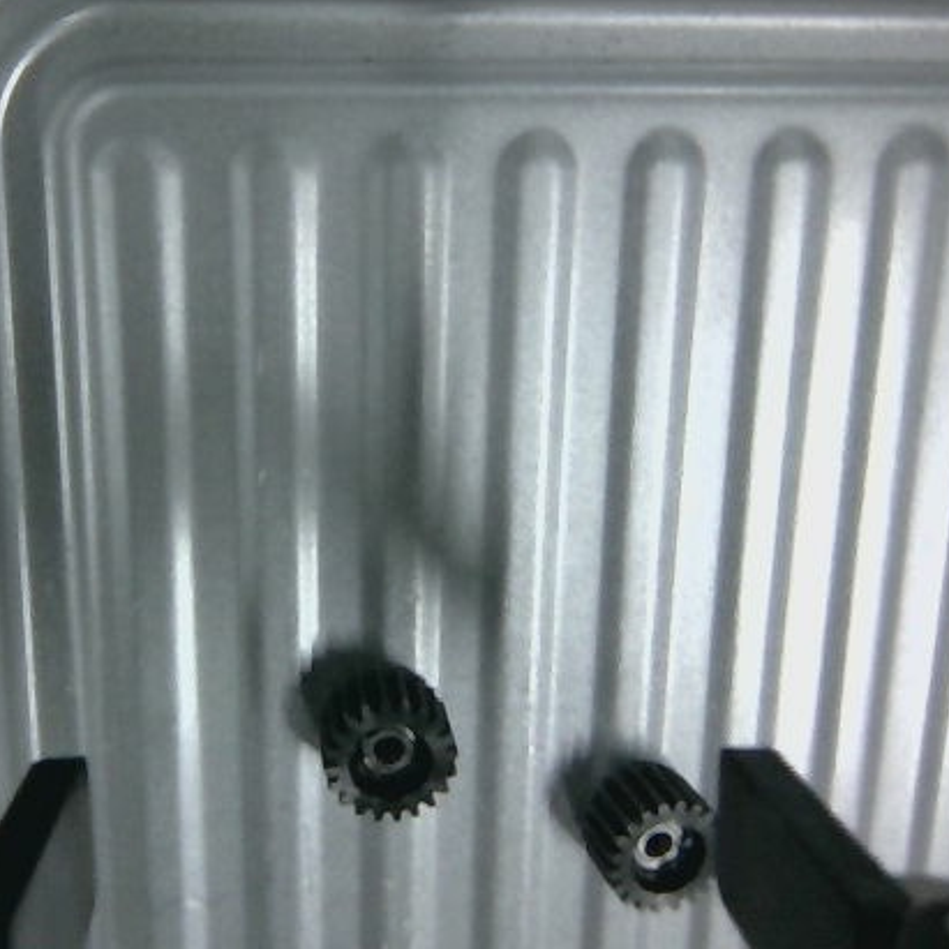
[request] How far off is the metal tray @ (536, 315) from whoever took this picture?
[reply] 17.4 cm.
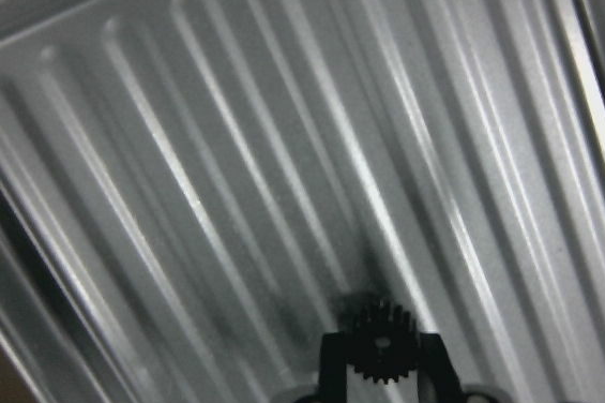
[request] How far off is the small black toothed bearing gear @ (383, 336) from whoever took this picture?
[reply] 15.0 cm.
